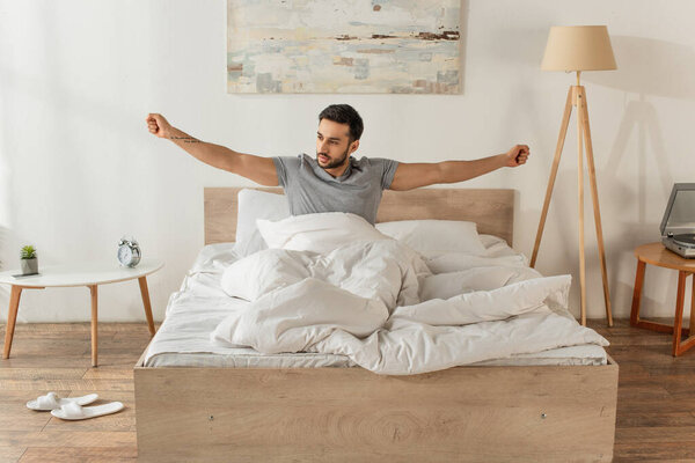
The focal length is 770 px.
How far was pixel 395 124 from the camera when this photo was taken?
3730 mm

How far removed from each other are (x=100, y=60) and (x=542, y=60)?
2078 millimetres

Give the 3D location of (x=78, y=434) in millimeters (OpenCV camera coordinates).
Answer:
(-906, 684, 2594)

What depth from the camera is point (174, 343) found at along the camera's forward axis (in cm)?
227

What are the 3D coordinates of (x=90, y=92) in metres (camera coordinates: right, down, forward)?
(-1.22, -0.66, 3.66)

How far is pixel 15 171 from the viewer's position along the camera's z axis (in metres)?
3.71

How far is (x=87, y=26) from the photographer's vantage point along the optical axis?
142 inches

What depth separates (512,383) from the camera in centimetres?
218

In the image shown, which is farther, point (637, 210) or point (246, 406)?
point (637, 210)

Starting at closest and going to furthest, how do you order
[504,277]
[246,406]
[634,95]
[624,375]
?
[246,406]
[504,277]
[624,375]
[634,95]

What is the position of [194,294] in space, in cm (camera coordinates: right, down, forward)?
(-56, 23, 280)

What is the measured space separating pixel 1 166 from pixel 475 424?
267cm

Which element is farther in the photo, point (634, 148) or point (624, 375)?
point (634, 148)

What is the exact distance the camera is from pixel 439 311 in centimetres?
232

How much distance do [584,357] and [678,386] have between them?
1098 millimetres

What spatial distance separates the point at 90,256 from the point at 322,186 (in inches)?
58.6

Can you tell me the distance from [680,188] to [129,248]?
2523 millimetres

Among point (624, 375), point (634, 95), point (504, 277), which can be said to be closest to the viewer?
point (504, 277)

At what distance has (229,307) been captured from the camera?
104 inches

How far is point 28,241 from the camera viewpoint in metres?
3.76

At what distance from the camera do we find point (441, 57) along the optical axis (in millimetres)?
3664

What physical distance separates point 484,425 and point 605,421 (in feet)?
1.13

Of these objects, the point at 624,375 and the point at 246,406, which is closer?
the point at 246,406
